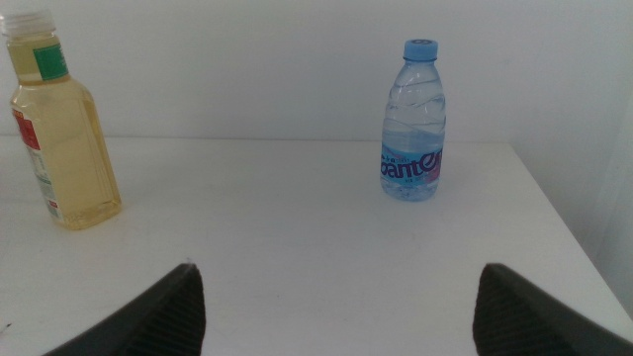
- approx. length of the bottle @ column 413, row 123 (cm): 16.4
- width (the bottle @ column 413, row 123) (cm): 6.0
